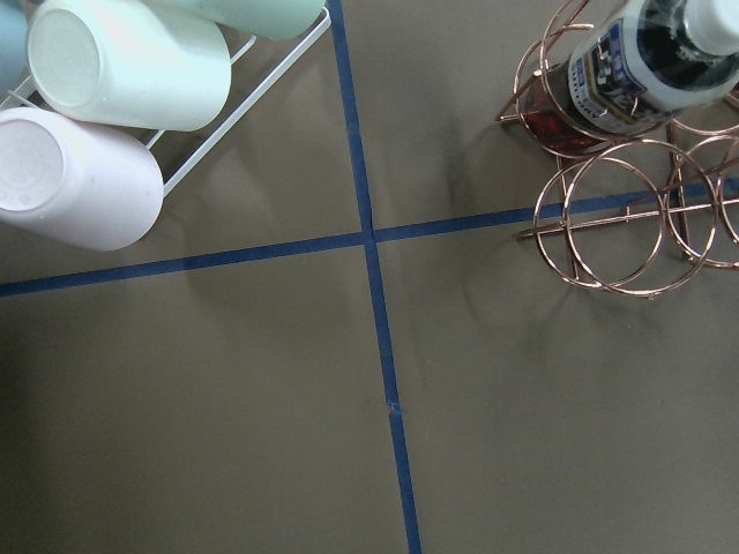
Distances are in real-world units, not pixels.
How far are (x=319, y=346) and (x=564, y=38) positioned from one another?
298 mm

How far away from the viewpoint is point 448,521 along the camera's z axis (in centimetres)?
42.4

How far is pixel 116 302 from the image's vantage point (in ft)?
1.38

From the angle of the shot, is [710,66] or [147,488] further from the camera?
[147,488]

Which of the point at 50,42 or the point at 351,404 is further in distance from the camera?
the point at 351,404

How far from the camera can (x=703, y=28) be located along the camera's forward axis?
0.21 meters

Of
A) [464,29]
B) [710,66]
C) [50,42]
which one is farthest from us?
[464,29]

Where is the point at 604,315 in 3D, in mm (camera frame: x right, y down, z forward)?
(181, 27, 414)

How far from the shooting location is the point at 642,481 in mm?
420

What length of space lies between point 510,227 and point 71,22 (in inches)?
12.09

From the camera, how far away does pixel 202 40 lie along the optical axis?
0.973 ft

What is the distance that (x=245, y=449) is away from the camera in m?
0.42

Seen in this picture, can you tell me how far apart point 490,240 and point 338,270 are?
11.9 centimetres

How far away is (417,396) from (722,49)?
29.6 centimetres

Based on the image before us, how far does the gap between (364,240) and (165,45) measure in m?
0.19

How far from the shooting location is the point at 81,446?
0.43m

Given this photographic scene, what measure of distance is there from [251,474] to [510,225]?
28.2cm

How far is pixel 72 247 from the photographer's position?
41.9 cm

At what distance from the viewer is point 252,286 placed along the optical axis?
0.42 m

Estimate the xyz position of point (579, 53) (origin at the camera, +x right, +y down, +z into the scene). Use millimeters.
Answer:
(112, -122, 288)

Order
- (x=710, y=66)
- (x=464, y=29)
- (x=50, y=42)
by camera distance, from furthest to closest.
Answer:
(x=464, y=29)
(x=50, y=42)
(x=710, y=66)

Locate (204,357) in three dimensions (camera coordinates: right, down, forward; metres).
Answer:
(-0.129, 0.060, 0.421)
